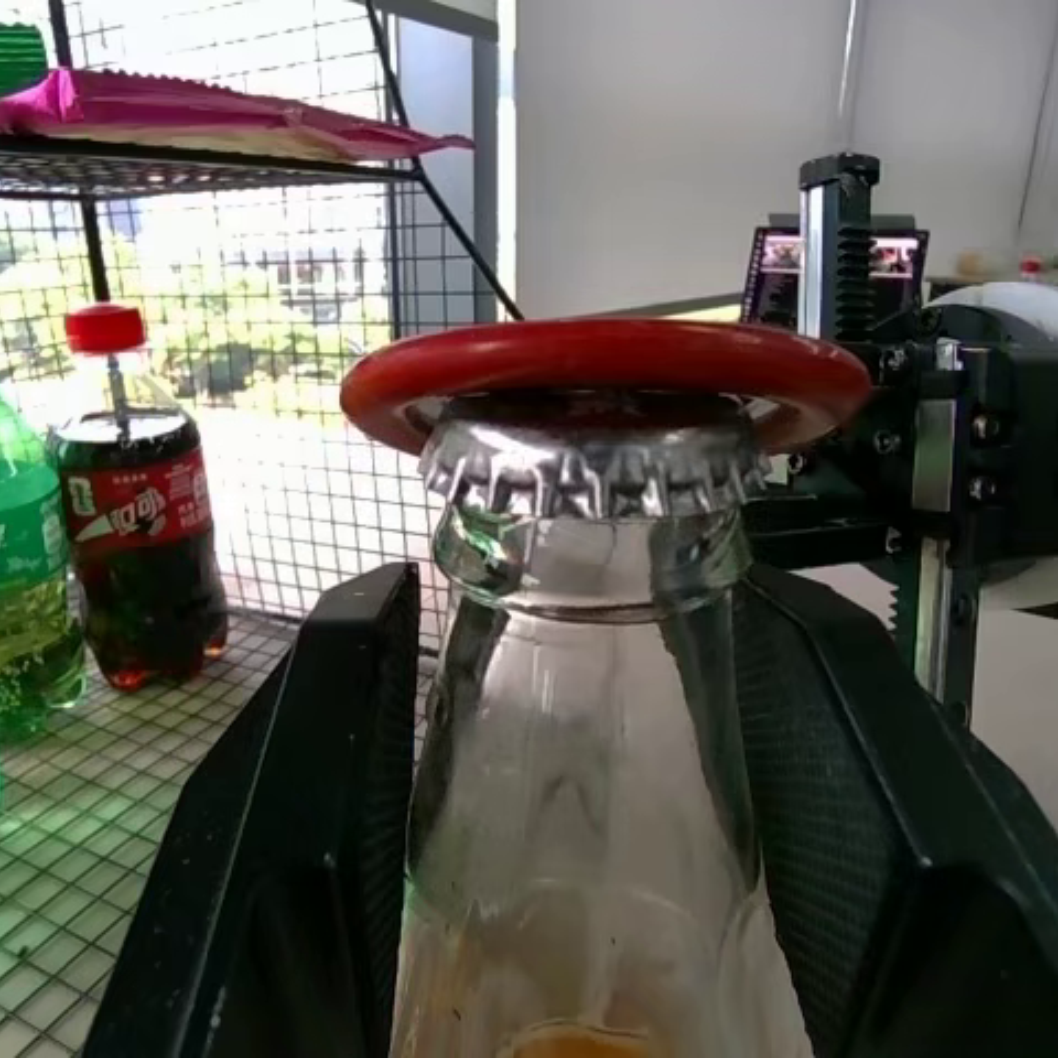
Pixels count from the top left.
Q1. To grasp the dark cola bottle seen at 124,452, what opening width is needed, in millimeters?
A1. ~53 millimeters

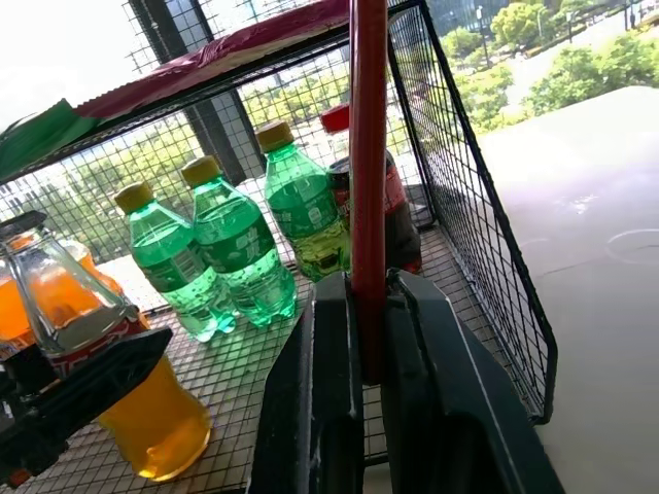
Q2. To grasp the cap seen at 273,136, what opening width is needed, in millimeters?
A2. ~28 millimeters

